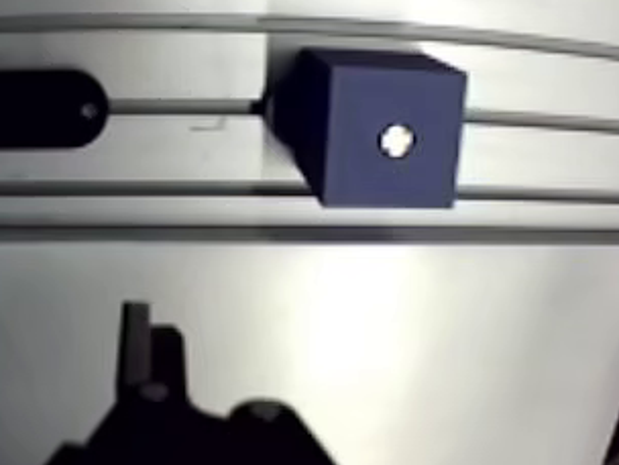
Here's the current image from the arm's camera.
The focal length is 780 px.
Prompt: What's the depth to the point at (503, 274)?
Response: around 51.8 cm

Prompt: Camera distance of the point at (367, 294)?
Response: around 50.4 cm

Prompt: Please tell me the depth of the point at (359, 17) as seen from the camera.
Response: around 44.7 cm

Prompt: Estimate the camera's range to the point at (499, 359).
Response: around 54.3 cm

